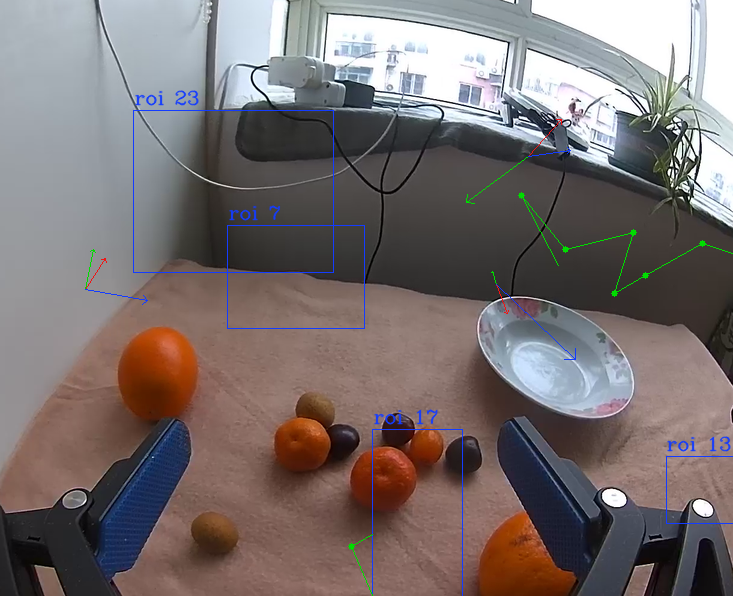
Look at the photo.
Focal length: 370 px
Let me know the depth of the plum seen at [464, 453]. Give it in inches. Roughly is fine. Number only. 9
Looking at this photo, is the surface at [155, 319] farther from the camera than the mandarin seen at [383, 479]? yep
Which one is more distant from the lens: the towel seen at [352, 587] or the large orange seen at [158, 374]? large orange
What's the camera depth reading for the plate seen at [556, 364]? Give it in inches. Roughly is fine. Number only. 14
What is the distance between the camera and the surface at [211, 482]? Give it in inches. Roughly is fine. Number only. 8
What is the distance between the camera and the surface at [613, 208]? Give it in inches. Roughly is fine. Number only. 20
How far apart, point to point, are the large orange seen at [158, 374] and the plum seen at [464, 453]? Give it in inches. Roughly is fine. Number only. 9
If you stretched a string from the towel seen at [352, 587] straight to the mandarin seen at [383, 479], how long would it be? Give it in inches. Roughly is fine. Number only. 3
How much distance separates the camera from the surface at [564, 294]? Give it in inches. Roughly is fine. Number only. 23
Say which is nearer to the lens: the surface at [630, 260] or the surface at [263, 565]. surface at [263, 565]
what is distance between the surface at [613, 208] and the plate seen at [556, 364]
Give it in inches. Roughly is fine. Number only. 14
